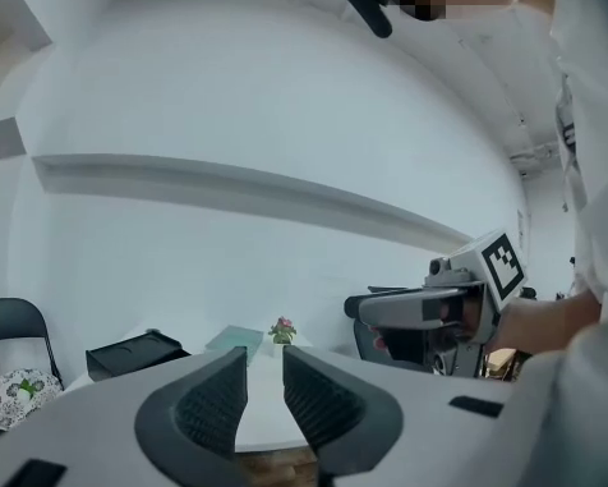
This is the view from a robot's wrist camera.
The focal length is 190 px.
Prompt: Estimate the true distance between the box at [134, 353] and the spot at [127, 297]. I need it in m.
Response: Around 0.449 m, point to point.

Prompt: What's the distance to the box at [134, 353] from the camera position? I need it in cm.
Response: Approximately 34.2 cm.

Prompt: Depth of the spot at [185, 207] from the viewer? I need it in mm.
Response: It's about 748 mm away.

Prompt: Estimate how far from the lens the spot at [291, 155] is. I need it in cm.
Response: It's roughly 78.9 cm from the lens.

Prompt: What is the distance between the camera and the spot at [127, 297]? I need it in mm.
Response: Its depth is about 622 mm.

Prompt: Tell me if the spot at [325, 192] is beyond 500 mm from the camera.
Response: yes

